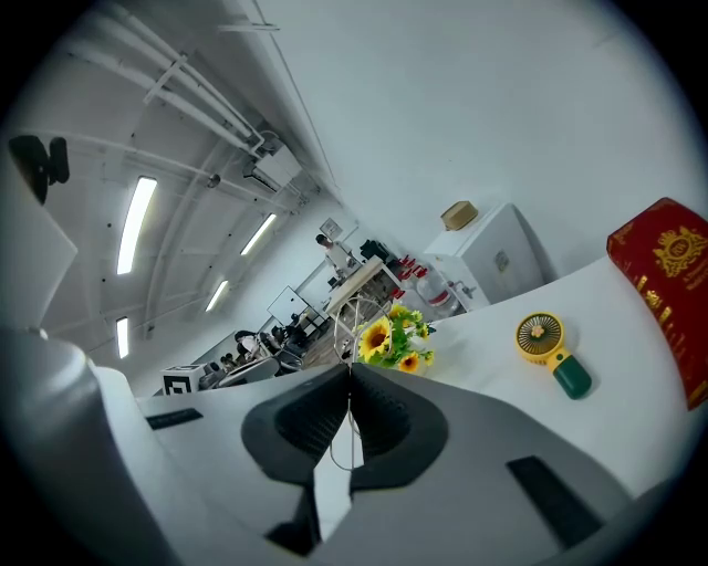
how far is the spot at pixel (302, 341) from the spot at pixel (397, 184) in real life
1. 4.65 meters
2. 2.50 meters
1. 4.65 meters
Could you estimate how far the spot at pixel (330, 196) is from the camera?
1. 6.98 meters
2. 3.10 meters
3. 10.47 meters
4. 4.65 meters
4. 4.65 meters
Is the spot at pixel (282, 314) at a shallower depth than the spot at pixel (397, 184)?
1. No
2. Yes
1. No
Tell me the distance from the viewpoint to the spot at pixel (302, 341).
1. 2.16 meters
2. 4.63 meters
2. 4.63 meters
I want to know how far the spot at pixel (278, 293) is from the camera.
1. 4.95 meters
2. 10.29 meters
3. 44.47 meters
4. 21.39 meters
1. 4.95 meters
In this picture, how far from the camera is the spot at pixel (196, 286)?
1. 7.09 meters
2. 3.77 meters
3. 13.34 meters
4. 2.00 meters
2. 3.77 meters
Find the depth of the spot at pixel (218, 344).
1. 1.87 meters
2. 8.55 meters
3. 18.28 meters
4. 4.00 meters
4. 4.00 meters
